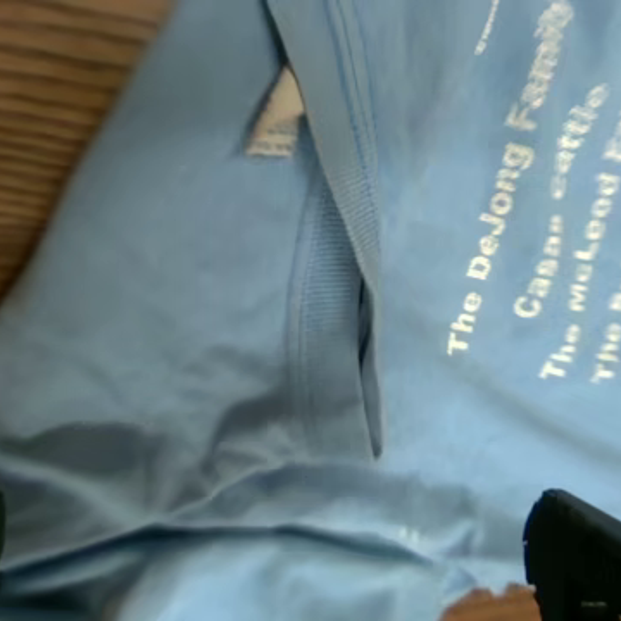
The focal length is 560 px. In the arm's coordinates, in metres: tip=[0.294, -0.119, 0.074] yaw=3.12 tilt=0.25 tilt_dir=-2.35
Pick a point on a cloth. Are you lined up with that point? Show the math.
Cloth: pixel (418, 321)
Where the gripper would land: (221, 346)
Offset right in the image: about 0.064 m
Offset up in the image: about 0.005 m
Image right, in the arm's axes = (cos(yaw), sin(yaw)) = (cos(3.12), sin(3.12)) = (-1.000, 0.022)
Image up, in the arm's axes = (-sin(yaw), cos(yaw)) = (-0.022, -1.000)
Move = offset right * image right + offset up * image up = 0.064 * (-1.000, 0.022) + 0.005 * (-0.022, -1.000) = (-0.064, -0.004) m
Goal = tip + move = (0.294, -0.119) + (-0.064, -0.004) = (0.230, -0.123) m
Distance to move = sqrt((-0.064)^2 + (-0.004)^2) = 0.064 m
Lined up (within 0.02 m)? 0.064 >= 0.02, so no
